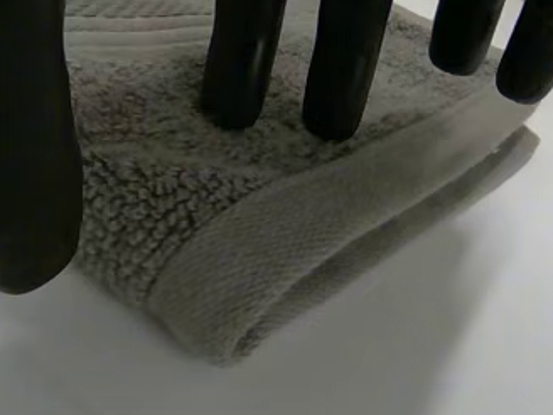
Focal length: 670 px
Depth of the surface at (454, 309) from the viewer in centimeters? A rough figure will do.
I'd say 18 centimetres.
Is the surface at (523, 380) at a shallower depth than the surface at (368, 400)?
No
How far away from the viewer does the surface at (547, 118) sit in centimeters? A rough figure will do.
The surface at (547, 118) sits about 33 centimetres away.
distance camera the surface at (331, 314)
[centimeters] A rough figure will do.
It's about 15 centimetres away.
Depth estimate for the surface at (469, 323), please. [centimeters] A rough figure will do.
17 centimetres from the camera.
Need depth of the surface at (484, 409) from the camera. [centimeters] A rough figure will do.
Looks like 15 centimetres.
